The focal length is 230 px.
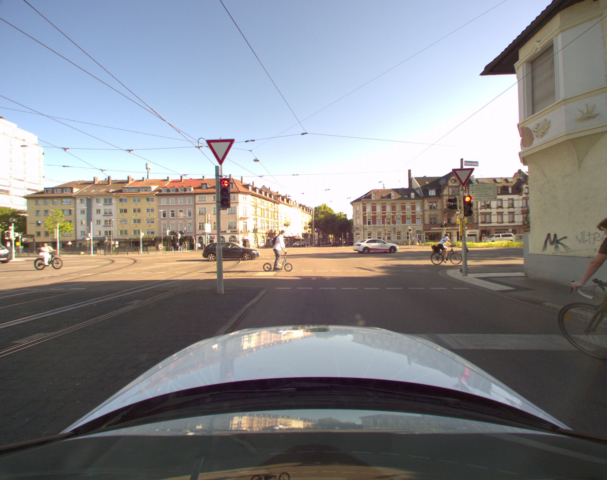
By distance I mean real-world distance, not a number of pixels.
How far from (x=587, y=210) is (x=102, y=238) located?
78274 mm

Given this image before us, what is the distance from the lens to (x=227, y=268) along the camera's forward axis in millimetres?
12189

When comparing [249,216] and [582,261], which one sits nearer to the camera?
[582,261]

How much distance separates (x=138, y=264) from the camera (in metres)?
15.4

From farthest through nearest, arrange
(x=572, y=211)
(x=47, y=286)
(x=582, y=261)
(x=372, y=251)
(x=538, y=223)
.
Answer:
(x=372, y=251), (x=47, y=286), (x=538, y=223), (x=572, y=211), (x=582, y=261)

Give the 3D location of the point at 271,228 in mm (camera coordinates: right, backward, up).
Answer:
(-11456, -72018, 3117)

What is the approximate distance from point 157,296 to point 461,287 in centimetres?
881

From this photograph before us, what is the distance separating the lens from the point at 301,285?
7.49 m

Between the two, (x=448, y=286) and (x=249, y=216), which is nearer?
(x=448, y=286)

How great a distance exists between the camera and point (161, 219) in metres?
58.5

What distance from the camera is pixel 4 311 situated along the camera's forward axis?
16.0ft

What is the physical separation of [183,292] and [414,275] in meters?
8.48

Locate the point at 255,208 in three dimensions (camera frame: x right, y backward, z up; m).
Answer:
(-14.35, -62.85, 8.08)

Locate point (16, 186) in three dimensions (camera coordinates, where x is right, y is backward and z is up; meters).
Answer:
(-97.52, -76.07, 17.18)

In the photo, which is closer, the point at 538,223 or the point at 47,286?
the point at 538,223

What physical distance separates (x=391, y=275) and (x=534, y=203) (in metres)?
5.11

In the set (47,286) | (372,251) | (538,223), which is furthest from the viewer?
(372,251)

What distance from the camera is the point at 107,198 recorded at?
193 ft

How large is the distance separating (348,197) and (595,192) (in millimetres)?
17412

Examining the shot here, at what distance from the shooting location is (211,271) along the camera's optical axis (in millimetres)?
11162

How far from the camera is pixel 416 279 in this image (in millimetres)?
8363

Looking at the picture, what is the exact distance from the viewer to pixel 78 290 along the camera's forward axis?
7.12 m

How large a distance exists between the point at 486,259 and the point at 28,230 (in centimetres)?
9504
